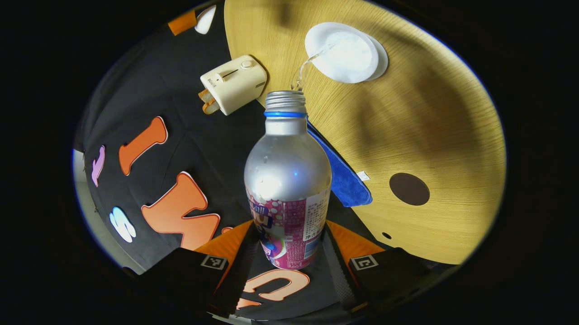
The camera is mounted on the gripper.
The dark round coaster near (409, 188) appears at a camera distance of 26 cm.
In this image, the depth of point (375, 164) is roughly 32 cm.
From the dark round coaster near (409, 188) to point (274, 257) it is 34 cm.
From the lens, point (357, 210) is about 57 cm away.
Seen from the camera, point (334, 89) lies at a depth of 27 cm.
